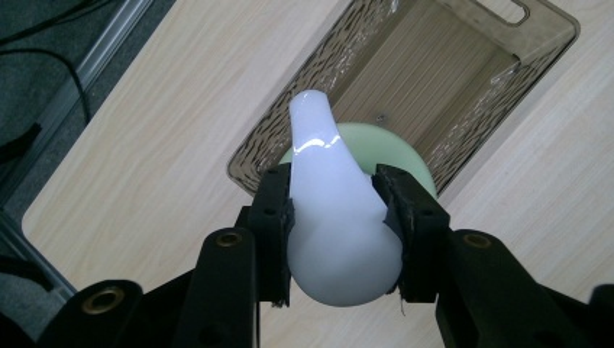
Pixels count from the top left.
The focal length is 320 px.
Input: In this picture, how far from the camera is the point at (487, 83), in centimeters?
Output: 31.1
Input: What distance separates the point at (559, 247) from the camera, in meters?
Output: 0.306
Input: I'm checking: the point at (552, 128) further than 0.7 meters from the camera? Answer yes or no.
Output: no
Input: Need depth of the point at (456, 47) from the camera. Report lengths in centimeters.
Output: 31.4
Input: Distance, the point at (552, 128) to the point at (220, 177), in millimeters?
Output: 345
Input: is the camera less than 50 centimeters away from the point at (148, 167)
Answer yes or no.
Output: yes
